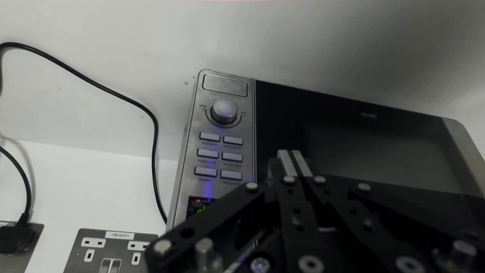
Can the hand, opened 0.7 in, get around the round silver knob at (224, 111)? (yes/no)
no

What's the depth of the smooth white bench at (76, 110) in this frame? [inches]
roughly 18 in

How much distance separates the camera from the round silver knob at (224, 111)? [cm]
roughly 31 cm

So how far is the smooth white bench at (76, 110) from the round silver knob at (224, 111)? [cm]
roughly 31 cm

